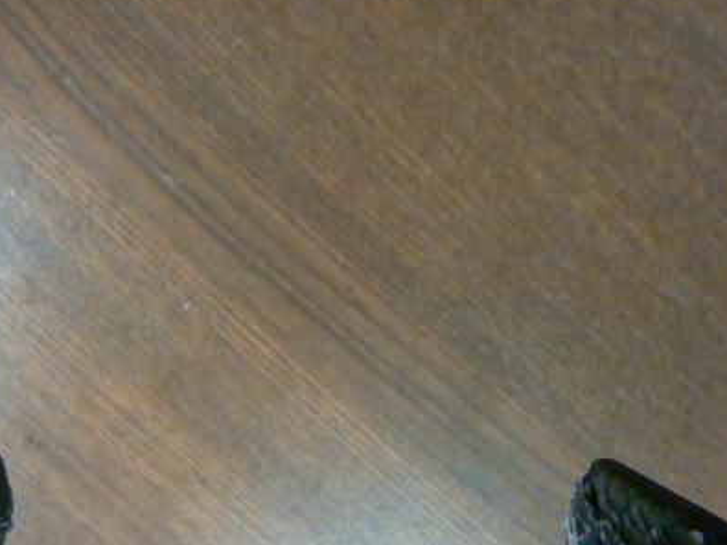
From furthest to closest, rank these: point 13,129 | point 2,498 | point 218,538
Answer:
point 218,538 → point 13,129 → point 2,498

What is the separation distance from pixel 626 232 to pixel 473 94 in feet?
0.209

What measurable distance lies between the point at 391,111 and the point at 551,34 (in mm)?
52

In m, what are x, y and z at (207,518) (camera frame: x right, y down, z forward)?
(-0.054, 0.084, 0.200)

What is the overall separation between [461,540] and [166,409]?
4.27 inches

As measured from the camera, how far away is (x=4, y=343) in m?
0.188

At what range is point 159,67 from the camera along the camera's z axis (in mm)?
179

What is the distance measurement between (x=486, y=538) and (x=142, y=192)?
16.1 cm

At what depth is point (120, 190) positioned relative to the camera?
7.21 inches

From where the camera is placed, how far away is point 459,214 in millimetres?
190

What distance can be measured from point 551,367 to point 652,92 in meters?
0.089

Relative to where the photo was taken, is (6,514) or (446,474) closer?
(6,514)

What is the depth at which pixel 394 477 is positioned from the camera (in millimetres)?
201

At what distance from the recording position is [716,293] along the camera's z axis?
0.197 m

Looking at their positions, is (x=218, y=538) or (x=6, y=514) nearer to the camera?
(x=6, y=514)

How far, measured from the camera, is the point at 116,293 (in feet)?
0.615

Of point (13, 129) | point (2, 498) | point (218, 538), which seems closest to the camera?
point (2, 498)

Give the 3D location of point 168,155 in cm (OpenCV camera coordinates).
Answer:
(-6.1, -3.7, 18.2)

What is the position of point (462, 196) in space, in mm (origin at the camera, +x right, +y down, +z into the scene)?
(30, -24, 189)

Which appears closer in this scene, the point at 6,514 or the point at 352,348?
the point at 6,514

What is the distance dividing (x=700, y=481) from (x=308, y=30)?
0.192m

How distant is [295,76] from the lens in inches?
7.13

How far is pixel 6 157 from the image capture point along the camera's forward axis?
0.180m
